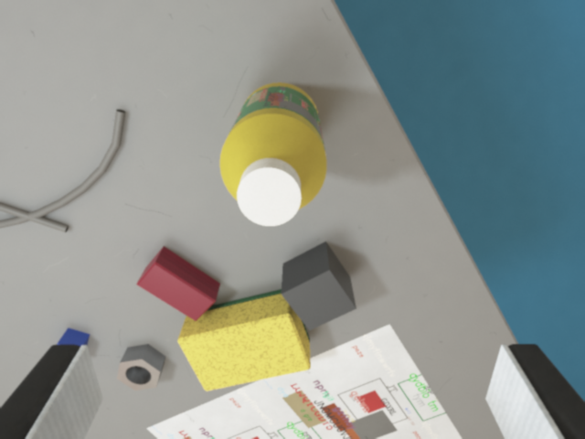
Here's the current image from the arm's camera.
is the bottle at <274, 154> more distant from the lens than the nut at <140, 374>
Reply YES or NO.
NO
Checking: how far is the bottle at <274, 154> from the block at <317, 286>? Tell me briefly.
About 15.2 cm.
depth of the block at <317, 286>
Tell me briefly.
Close to 33.4 cm.
